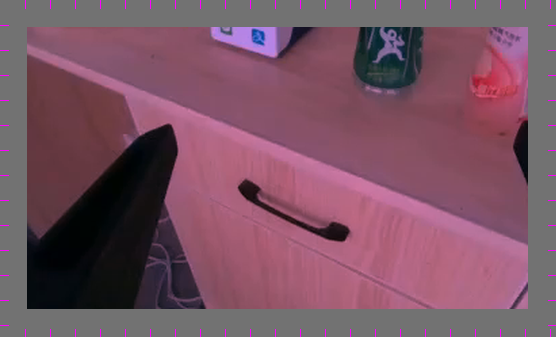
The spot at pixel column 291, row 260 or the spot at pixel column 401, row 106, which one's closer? The spot at pixel column 401, row 106
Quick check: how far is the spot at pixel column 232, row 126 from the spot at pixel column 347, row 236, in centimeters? 16.1cm
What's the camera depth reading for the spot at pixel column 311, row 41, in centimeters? 54.9cm
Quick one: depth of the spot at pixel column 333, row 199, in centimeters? 42.0cm
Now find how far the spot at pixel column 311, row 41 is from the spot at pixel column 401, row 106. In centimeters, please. 15.7cm
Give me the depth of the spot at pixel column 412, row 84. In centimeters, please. 48.0cm
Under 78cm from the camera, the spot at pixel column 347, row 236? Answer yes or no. Yes
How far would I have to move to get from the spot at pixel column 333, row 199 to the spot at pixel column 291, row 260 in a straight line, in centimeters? 18.1cm
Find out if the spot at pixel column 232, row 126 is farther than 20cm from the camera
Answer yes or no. Yes
